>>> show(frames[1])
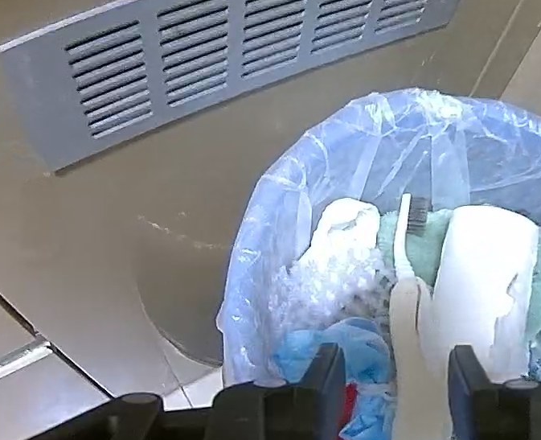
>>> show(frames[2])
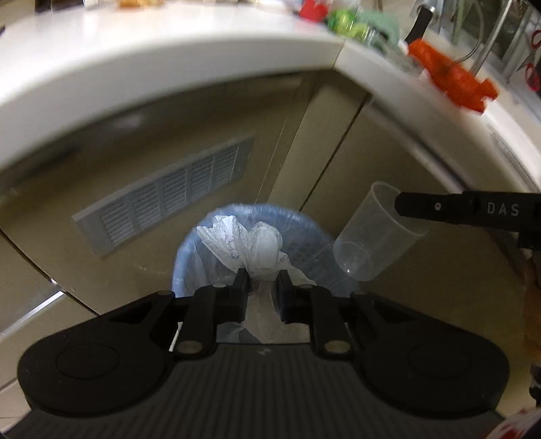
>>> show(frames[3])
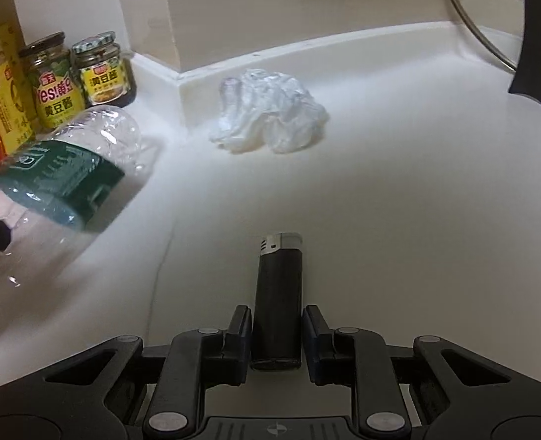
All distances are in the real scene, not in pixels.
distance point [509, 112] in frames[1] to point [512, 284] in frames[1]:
0.106 m
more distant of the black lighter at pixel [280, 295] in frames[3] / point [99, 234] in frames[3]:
Point [99, 234] in frames[3]
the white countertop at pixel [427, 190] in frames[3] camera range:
0.248 m
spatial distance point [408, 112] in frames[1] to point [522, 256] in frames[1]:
0.099 m
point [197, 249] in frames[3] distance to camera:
0.226 m
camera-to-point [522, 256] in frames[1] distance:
0.287 m
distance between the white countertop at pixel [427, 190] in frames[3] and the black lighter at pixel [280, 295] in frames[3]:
0.159 m
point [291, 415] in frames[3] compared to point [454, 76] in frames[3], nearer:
Point [291, 415] in frames[3]
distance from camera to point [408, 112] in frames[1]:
0.318 m
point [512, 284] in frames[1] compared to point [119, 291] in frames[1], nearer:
Point [512, 284] in frames[1]
